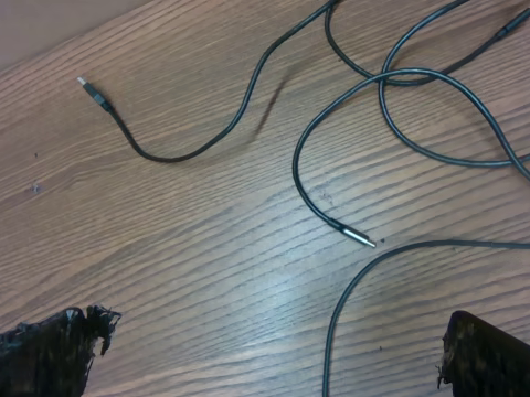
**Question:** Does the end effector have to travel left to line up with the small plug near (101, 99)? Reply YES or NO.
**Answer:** YES

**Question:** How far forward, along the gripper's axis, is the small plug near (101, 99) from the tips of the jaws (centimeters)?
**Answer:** 31.0 cm

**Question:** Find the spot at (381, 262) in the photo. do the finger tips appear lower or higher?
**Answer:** lower

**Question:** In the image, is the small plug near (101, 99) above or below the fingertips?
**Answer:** above

